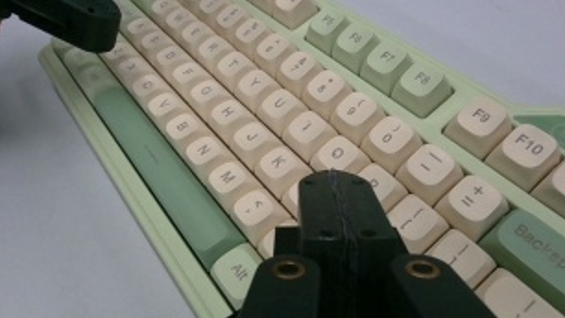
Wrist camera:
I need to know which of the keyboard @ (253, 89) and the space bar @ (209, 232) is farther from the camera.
The keyboard
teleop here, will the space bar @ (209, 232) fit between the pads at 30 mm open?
Yes
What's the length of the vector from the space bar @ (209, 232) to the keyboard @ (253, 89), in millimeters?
Approximately 70 mm
